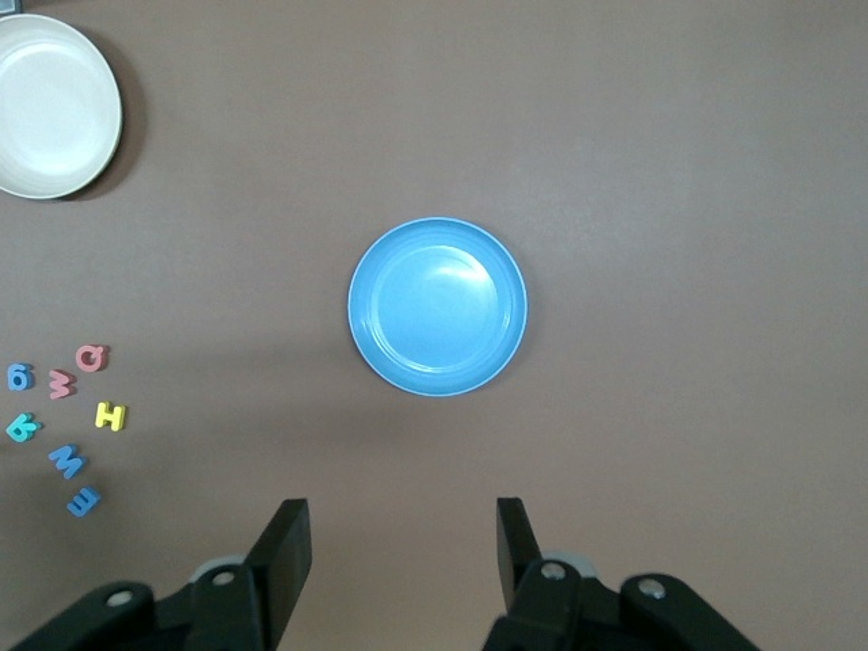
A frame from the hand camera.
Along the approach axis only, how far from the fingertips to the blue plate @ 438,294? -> Looks like 0.438 m.
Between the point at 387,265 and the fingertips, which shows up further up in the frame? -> In the frame, the point at 387,265 appears further up.
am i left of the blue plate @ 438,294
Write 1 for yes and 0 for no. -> 1
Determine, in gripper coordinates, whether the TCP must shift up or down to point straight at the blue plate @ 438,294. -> It's up in the gripper's frame.
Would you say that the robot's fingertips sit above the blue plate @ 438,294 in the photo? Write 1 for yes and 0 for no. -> 0.
